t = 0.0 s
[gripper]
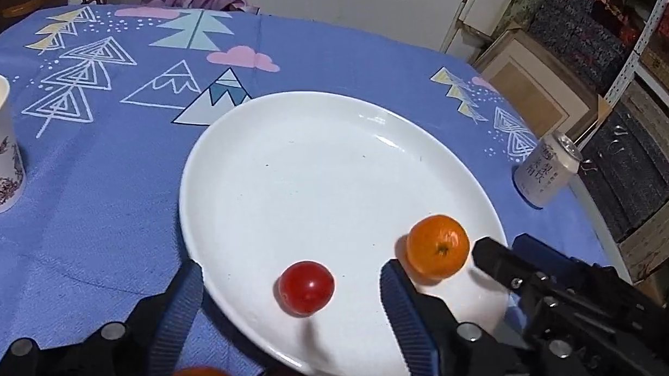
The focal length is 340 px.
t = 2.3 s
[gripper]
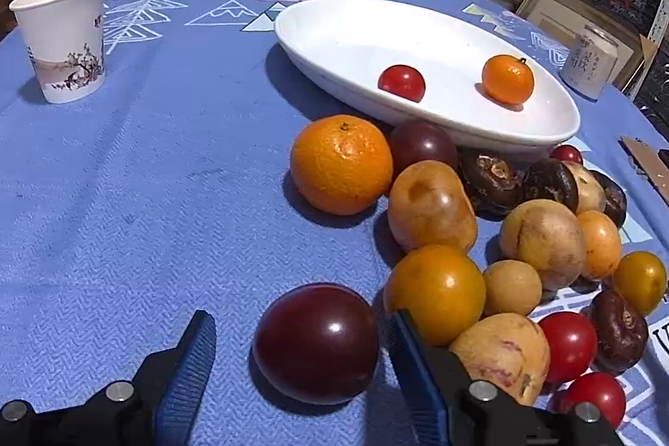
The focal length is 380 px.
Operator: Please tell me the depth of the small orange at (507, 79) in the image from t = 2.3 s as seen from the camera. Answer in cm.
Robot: 24.9 cm or so.
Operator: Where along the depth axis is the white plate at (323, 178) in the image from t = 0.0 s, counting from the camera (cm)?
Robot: Maybe 27.4 cm.
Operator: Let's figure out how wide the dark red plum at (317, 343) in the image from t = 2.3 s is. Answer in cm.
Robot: About 3.7 cm.
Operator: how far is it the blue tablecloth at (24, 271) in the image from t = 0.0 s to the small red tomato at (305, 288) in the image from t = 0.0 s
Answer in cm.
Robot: It comes to 18.0 cm.
